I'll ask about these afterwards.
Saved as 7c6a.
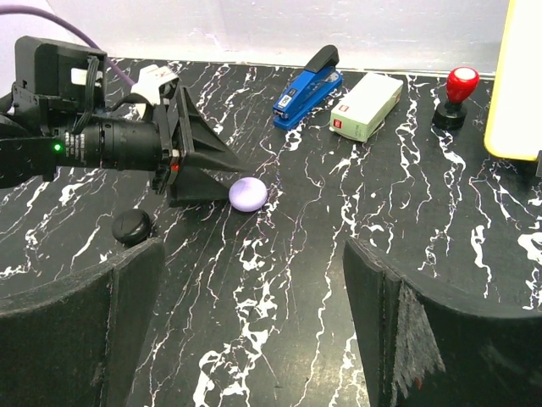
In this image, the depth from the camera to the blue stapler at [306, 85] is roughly 50 centimeters.
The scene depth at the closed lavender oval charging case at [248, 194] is 42 centimeters.
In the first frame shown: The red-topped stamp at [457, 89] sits 42 centimeters from the camera.
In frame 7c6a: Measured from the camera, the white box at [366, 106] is 46 centimeters away.
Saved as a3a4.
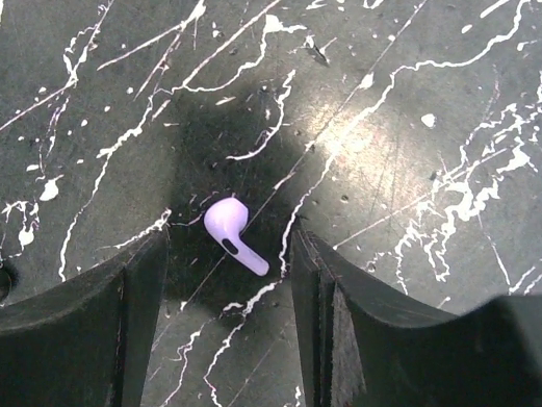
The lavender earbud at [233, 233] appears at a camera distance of 16 centimeters.
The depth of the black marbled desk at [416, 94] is 15 centimeters.
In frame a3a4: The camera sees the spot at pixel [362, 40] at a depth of 15 centimeters.
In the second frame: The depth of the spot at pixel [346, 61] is 15 centimeters.
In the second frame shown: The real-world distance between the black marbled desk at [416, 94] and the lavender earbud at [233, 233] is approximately 8 centimeters.
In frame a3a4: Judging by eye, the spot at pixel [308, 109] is 15 centimeters from the camera.
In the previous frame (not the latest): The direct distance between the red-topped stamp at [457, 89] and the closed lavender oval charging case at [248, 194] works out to 30 centimeters.
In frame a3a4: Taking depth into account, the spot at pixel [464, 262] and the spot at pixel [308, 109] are 9 centimeters apart.
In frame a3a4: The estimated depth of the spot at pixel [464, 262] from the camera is 16 centimeters.
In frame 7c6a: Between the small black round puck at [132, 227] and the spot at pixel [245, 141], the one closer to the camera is the small black round puck at [132, 227].
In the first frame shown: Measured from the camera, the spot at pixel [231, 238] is 41 centimeters away.
